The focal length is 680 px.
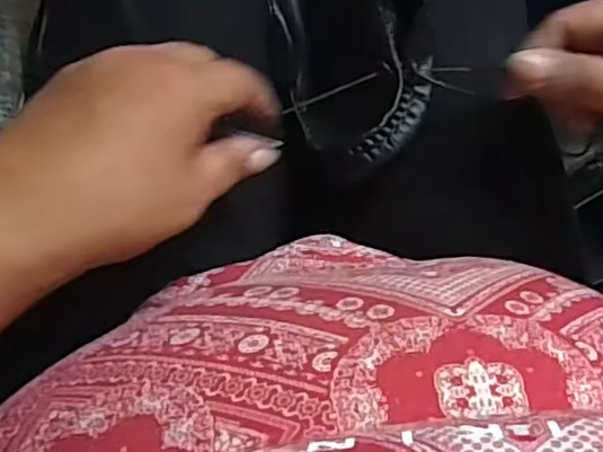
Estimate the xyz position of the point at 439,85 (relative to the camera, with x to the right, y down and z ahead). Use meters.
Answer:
(0.069, -0.071, 0.330)

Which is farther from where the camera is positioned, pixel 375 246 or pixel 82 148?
pixel 375 246

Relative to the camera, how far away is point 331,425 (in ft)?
0.691

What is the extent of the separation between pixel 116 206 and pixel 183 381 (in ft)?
0.216

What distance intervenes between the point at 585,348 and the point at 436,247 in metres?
0.111

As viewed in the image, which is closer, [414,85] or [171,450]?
[171,450]

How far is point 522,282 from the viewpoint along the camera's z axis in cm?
26.2

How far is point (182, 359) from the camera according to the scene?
9.24 inches

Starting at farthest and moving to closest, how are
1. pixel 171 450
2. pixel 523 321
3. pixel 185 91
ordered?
pixel 185 91, pixel 523 321, pixel 171 450

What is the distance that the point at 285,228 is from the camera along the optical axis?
1.233 feet

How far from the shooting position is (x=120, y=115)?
25.1cm

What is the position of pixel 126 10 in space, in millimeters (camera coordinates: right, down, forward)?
(-83, -103, 323)

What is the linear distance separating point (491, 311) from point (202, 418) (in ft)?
0.343

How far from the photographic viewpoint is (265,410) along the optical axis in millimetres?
216

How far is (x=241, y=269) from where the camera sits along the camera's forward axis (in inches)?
12.29

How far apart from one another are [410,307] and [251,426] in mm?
67

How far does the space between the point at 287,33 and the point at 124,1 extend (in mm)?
94

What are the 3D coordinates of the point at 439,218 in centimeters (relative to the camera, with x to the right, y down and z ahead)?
(7.0, -0.5, 34.0)

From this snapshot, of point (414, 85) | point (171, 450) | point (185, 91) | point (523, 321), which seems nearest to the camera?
point (171, 450)

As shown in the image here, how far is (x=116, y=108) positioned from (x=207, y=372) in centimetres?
10.0

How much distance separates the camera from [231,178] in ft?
0.991

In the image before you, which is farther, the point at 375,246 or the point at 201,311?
the point at 375,246

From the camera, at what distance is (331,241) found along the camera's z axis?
33.6 centimetres
